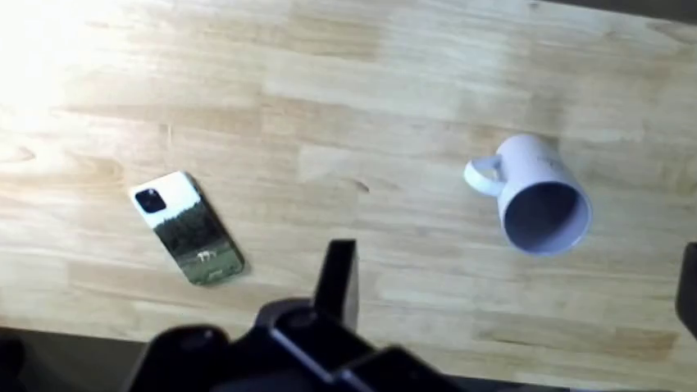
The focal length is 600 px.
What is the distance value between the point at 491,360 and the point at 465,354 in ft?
0.125

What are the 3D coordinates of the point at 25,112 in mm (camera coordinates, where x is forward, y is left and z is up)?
(683, 343, 89)

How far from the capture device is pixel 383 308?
780 millimetres

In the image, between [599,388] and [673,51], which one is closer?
[673,51]

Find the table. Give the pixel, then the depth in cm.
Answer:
[406, 82], 62.6 cm

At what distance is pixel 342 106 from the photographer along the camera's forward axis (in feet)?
2.118

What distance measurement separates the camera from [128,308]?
2.663ft

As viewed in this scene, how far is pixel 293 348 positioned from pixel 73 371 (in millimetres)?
1976

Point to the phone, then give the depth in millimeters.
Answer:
[189,227], 729 millimeters

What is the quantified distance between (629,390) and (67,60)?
819 millimetres

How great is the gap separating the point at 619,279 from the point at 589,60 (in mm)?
293

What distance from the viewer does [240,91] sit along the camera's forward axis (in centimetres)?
64.8

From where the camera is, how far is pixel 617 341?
2.552ft

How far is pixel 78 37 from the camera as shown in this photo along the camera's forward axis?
2.083 ft

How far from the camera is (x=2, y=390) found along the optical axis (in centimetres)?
163.5

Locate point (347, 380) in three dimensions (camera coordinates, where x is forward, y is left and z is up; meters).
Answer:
(0.092, 0.000, -0.028)

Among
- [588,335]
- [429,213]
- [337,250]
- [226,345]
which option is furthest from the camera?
[588,335]

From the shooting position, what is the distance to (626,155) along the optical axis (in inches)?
25.33

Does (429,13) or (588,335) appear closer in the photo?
(429,13)

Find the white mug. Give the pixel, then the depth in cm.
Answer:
[534, 174], 54.5 cm
